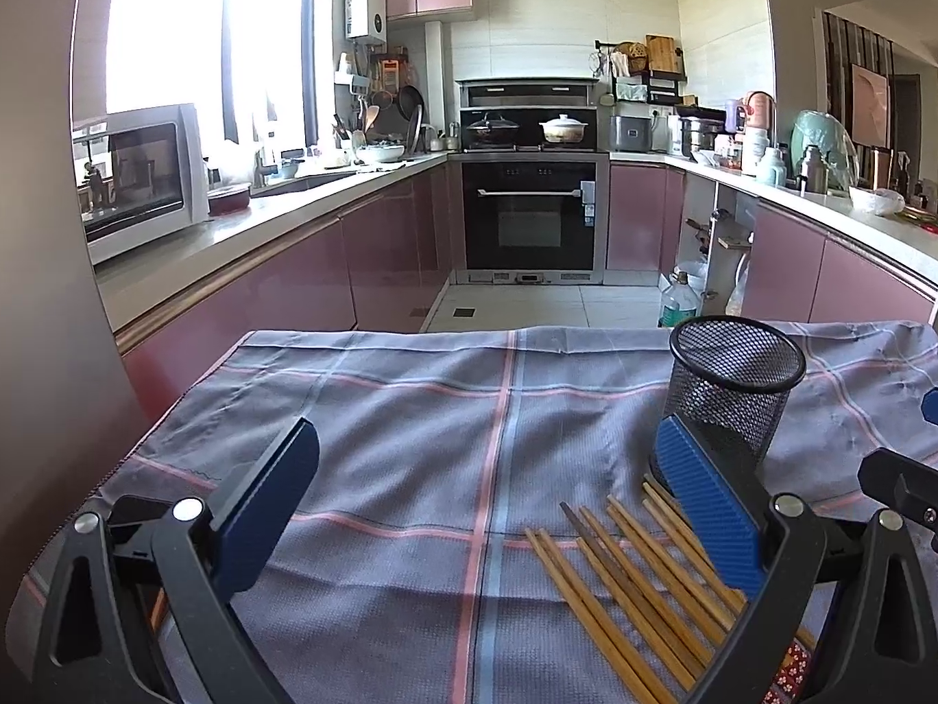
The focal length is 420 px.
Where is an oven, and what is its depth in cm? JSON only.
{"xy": [535, 215], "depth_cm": 242.9}
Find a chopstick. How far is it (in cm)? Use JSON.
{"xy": [614, 646], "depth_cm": 14.2}
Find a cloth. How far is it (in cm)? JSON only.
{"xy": [405, 609], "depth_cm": 16.7}
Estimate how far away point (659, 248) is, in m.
2.416
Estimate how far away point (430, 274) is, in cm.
210.1
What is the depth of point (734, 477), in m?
0.076
